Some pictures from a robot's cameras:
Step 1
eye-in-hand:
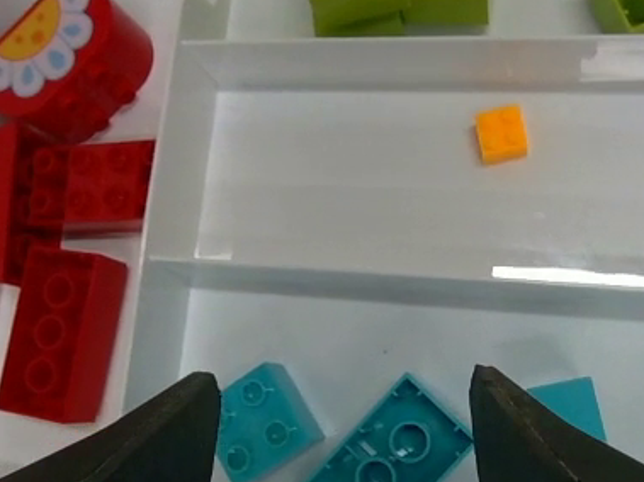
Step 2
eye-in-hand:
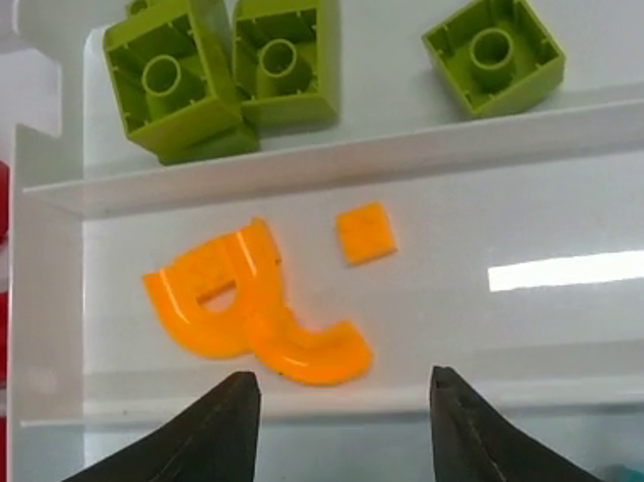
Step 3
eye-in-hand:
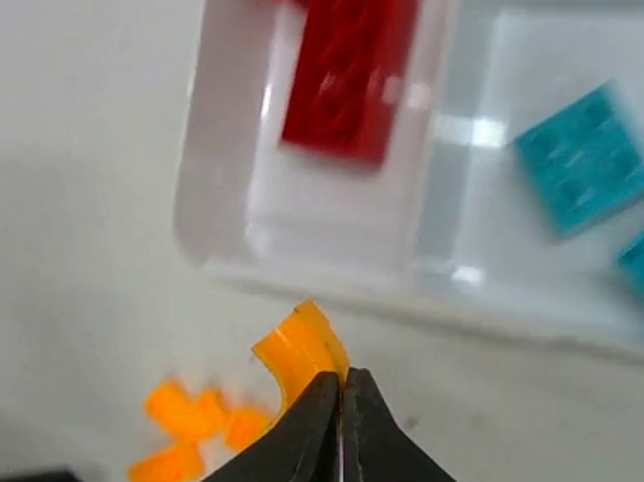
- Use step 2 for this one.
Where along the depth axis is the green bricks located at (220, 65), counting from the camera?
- 21.6 centimetres or so.
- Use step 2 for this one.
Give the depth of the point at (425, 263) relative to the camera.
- The depth is 22.1 centimetres.
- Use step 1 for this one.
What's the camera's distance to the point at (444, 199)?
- Roughly 24.4 centimetres.
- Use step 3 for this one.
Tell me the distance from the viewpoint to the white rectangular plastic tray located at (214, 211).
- Estimated at 25.2 centimetres.
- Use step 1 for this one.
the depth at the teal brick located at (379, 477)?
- Its depth is about 20.8 centimetres.
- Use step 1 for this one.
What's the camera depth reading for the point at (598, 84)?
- Depth: 23.5 centimetres.
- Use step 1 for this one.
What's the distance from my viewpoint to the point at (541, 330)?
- Looks like 22.4 centimetres.
